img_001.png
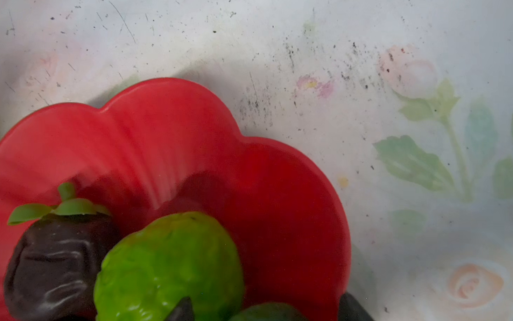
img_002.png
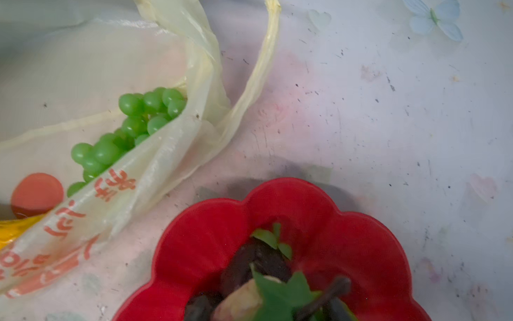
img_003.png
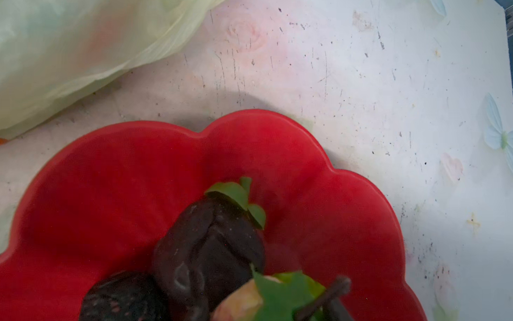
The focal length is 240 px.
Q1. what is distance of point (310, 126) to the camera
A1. 0.220 m

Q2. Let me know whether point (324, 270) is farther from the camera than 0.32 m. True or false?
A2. false

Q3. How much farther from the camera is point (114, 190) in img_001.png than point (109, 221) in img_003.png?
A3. 0.049 m

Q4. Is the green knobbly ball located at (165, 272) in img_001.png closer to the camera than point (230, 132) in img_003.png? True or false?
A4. true

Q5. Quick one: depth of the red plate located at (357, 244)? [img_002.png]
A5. 0.216 m

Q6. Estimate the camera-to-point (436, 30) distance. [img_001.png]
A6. 0.175 m

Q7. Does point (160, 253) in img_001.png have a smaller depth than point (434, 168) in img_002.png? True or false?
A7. true

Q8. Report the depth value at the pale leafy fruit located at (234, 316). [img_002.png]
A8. 0.075 m

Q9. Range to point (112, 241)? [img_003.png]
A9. 0.132 m

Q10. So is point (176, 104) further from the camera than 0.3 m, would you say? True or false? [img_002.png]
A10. false

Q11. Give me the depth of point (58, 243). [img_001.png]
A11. 0.131 m

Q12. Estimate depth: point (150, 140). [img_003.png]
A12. 0.123 m

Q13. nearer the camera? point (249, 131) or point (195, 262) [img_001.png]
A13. point (195, 262)

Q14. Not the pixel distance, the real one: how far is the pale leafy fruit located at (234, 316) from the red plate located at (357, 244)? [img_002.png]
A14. 0.177 m

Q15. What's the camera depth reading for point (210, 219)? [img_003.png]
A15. 0.122 m

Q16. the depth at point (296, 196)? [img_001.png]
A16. 0.126 m

